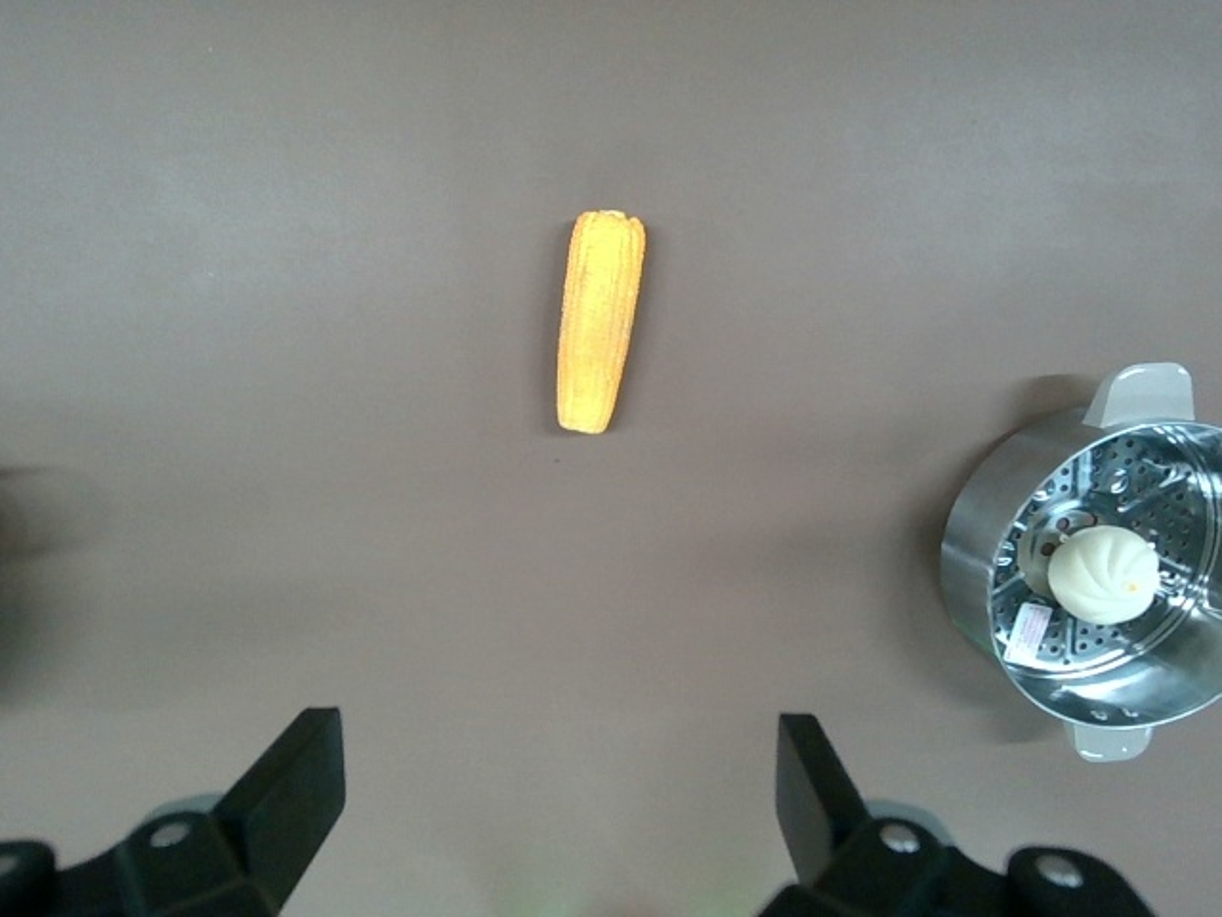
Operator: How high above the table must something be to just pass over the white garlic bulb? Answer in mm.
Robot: 54
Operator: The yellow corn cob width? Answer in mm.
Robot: 48
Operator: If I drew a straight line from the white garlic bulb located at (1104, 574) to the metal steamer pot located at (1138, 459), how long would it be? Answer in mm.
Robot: 96
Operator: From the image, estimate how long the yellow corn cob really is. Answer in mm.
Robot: 153
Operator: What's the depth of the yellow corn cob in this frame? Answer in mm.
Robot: 496
